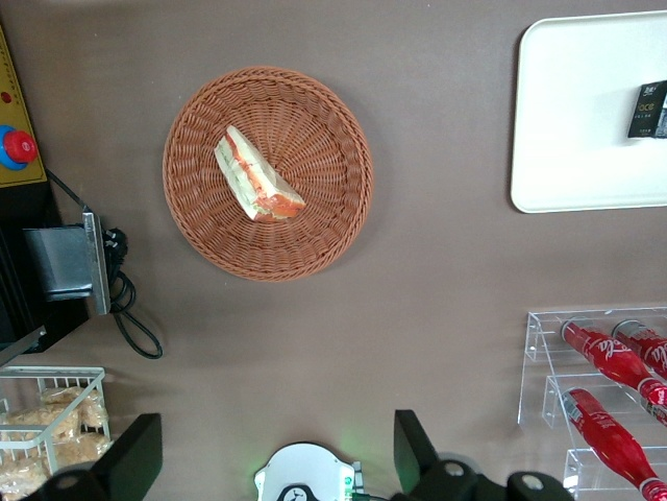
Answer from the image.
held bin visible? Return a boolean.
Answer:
False
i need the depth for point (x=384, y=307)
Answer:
It's about 0.674 m away.
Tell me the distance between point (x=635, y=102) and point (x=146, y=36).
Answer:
My estimate is 0.699 m.
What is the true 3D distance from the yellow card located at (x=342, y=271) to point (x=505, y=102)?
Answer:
There isn't a yellow card in this view.
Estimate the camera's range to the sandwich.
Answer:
Close to 0.508 m.
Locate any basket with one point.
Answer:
(x=324, y=209)
